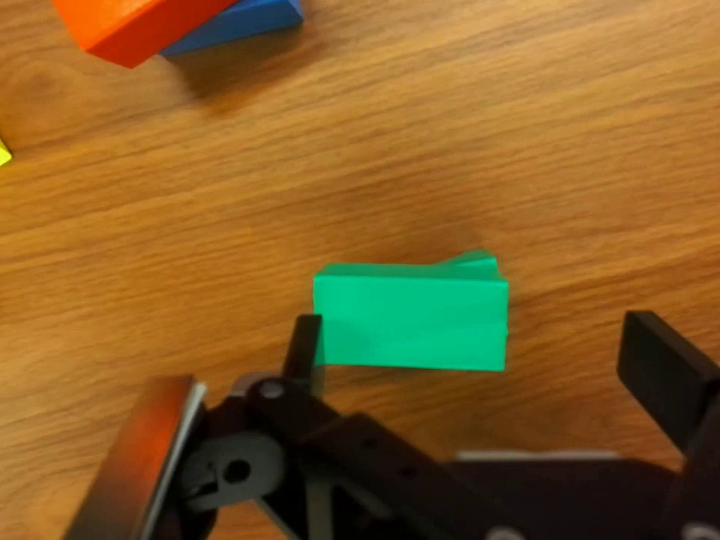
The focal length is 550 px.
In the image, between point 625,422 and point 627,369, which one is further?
point 625,422

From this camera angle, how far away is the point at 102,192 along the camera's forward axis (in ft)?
0.792

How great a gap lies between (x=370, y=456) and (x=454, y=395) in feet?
0.522

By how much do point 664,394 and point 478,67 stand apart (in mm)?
140

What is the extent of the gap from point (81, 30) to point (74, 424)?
0.581 ft

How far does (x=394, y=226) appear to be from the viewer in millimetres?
229

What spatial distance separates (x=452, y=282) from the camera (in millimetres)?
168

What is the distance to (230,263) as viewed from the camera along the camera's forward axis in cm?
24.0

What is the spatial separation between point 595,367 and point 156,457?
0.191 meters

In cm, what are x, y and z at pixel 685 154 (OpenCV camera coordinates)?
(12.8, -4.5, 21.1)

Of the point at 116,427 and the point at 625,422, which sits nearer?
the point at 625,422

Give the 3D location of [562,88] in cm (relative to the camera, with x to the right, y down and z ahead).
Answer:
(7.9, -7.1, 21.2)

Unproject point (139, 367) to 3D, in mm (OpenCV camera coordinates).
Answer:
(-99, 44, 253)

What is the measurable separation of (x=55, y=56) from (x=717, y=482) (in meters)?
0.265

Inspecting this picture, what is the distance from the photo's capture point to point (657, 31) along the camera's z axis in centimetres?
20.4

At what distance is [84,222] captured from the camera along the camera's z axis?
0.803 feet

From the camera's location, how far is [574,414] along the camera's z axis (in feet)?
0.766

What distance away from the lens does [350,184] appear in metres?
0.228

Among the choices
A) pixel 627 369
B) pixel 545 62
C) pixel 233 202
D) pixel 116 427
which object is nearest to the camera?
pixel 627 369

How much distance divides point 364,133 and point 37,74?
0.455ft

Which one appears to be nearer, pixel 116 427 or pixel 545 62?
pixel 545 62

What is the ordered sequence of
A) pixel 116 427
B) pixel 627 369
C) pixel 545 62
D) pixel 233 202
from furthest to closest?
pixel 116 427 → pixel 233 202 → pixel 545 62 → pixel 627 369

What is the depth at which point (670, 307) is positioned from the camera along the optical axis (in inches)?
8.70
